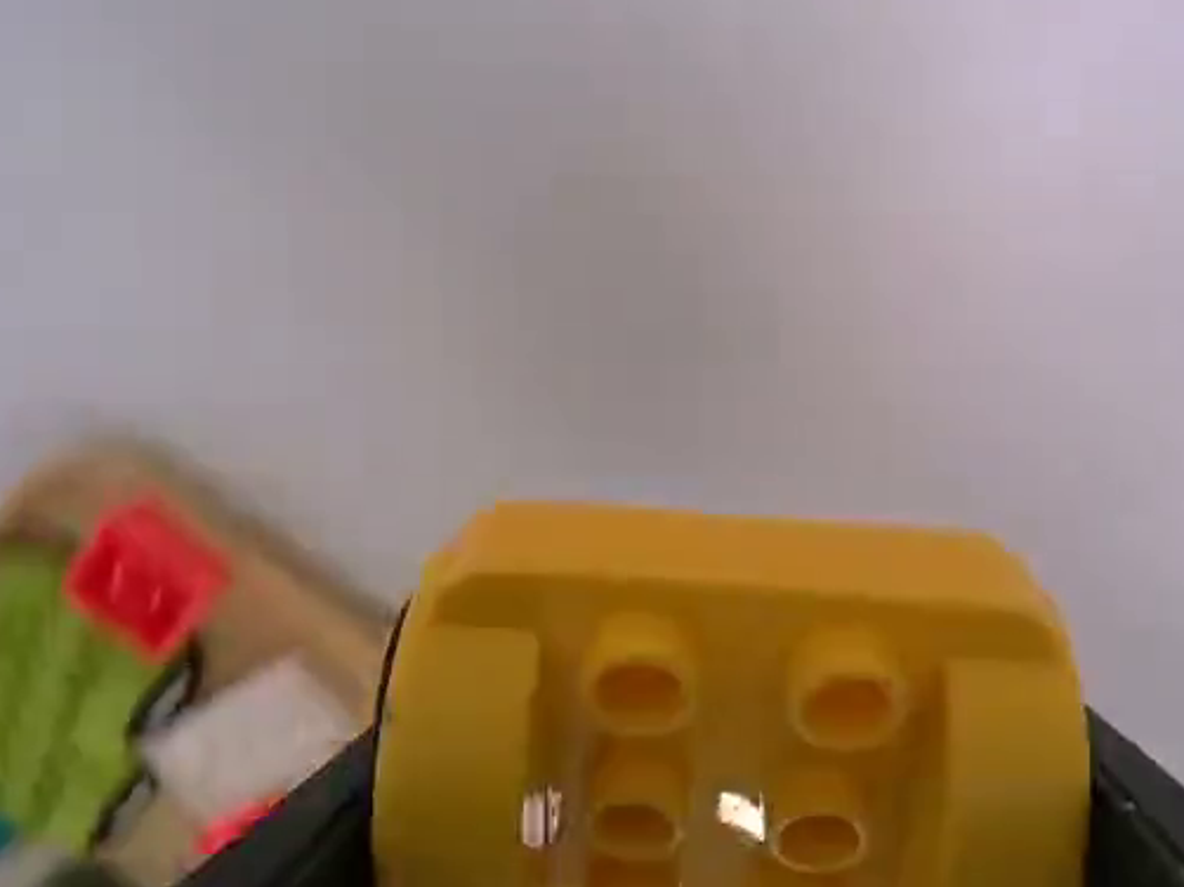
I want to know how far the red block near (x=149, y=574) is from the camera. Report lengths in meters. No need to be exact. 0.24 m
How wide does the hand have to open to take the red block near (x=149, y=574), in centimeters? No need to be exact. 4 cm
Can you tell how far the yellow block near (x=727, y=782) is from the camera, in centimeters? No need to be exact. 7 cm
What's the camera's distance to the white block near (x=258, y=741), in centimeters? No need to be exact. 27 cm
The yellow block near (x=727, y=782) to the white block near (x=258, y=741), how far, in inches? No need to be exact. 10 in
